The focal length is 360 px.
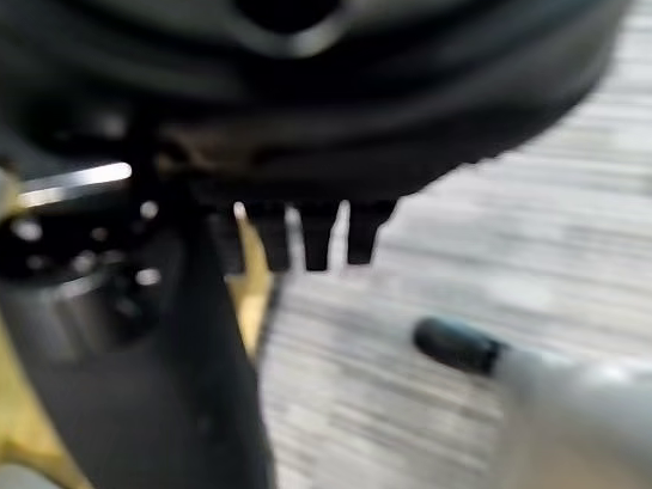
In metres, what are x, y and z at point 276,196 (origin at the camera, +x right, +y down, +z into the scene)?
(-0.010, -0.010, 0.076)

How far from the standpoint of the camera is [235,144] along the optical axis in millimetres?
60

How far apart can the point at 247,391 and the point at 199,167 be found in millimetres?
58

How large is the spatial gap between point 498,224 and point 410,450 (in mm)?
370

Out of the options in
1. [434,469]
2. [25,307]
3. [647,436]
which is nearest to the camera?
[25,307]

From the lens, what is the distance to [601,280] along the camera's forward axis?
511mm

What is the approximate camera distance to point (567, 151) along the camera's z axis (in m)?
0.562

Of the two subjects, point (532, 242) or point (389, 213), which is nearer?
point (389, 213)

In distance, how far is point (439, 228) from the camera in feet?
1.943

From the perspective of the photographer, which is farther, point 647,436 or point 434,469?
point 434,469

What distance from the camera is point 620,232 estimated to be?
1.702 feet

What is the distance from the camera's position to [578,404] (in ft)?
0.902

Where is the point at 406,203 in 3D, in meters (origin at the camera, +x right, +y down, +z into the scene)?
(0.134, -0.067, 0.618)

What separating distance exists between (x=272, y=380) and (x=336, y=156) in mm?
625

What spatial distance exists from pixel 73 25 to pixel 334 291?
0.590 meters

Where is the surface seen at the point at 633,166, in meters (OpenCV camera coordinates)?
(0.433, -0.108, 0.532)

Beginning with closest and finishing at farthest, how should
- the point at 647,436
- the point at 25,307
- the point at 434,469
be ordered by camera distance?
the point at 25,307 → the point at 647,436 → the point at 434,469

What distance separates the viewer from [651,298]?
489 millimetres

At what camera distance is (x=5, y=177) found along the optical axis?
0.418 m

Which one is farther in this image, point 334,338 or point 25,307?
point 334,338

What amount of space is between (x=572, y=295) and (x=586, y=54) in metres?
0.560

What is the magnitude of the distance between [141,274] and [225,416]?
0.144 feet

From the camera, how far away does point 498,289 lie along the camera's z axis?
546 mm
